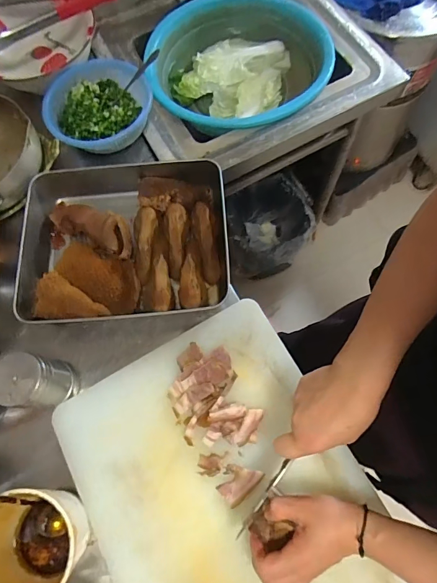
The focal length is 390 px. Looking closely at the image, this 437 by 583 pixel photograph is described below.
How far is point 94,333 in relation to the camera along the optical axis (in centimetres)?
59.3

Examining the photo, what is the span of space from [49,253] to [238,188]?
16.10 inches

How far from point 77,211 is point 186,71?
1.443 ft

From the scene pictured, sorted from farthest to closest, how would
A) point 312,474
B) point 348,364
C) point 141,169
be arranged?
point 141,169 > point 312,474 > point 348,364

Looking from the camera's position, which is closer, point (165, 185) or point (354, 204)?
point (165, 185)

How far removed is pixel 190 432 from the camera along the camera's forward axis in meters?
0.50

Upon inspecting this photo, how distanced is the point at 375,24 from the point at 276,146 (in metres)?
0.42

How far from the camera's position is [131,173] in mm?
616

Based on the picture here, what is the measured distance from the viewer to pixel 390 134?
1151 mm

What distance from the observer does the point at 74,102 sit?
0.64 m

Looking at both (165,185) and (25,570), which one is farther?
(165,185)

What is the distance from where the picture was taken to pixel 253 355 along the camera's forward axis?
0.54 meters

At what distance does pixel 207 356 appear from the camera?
0.53 meters

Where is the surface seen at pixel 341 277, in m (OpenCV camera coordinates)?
(0.435, -0.050, 1.355)

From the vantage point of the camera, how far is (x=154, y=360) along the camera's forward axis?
546 mm

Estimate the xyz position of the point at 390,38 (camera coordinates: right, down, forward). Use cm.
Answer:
(38.2, -56.0, 80.9)

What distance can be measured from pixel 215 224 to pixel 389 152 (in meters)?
0.90

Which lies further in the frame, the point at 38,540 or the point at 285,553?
the point at 38,540

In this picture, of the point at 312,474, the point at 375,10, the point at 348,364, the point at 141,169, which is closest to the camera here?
the point at 348,364

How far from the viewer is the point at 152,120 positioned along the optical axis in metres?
0.70

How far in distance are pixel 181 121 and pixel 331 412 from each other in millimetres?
576

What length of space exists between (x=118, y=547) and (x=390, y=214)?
132.9cm

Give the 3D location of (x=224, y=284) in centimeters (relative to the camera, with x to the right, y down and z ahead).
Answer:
(1.0, -1.2, 60.8)
